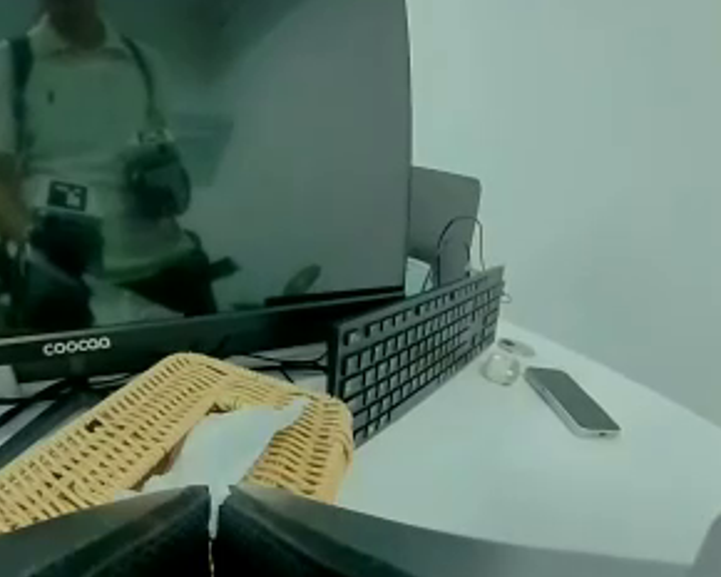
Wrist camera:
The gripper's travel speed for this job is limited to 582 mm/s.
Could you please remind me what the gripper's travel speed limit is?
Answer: 582 mm/s
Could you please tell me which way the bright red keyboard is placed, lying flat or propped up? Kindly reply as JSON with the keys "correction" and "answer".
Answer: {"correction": "The keyboard is black, not bright red.", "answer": "propped up"}
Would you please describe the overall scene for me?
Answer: The photo shows a white desk against a pale wall, with a screen and several everyday items on it. The glossy screen reflects a person, and some cables run behind the objects. The dark tips of a gripper are visible at the bottom edge.
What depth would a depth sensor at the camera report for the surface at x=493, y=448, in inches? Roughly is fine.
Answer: 15 in
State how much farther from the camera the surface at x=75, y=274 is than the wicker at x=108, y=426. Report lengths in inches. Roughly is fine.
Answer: 1 in
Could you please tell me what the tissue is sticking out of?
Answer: The tissue is sticking out of a woven wicker holder.
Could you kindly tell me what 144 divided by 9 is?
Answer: It is 16.
